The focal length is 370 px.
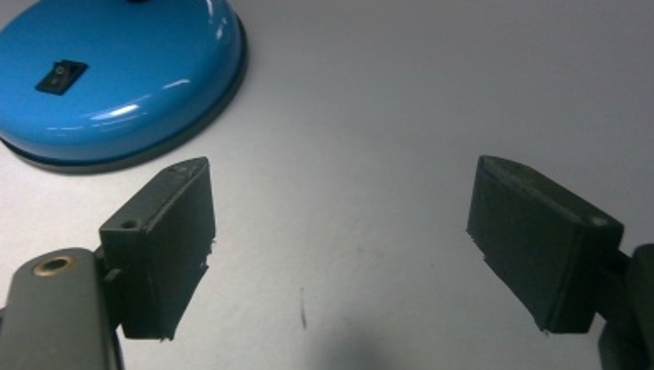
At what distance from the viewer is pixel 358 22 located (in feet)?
0.720

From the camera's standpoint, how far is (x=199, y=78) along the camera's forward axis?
17.2cm

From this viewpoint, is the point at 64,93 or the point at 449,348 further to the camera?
the point at 64,93

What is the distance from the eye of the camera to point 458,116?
0.178 metres

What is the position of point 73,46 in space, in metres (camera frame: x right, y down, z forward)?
(-0.130, -0.071, 0.181)

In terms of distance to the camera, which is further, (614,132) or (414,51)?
(414,51)

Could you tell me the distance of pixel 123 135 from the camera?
6.33 inches

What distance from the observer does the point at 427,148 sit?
169mm

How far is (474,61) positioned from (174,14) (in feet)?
0.537

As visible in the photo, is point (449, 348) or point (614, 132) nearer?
point (449, 348)

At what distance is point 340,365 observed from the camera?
12.3cm

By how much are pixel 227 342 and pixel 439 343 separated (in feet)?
0.241

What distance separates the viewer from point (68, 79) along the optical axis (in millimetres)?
168

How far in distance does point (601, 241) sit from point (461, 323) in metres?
0.072

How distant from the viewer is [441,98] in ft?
0.607

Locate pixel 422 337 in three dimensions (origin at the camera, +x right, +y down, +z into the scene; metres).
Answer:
(0.033, 0.052, 0.127)

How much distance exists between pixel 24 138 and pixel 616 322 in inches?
8.47

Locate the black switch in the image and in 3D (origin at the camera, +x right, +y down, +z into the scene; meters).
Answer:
(61, 76), at (-0.127, -0.052, 0.169)
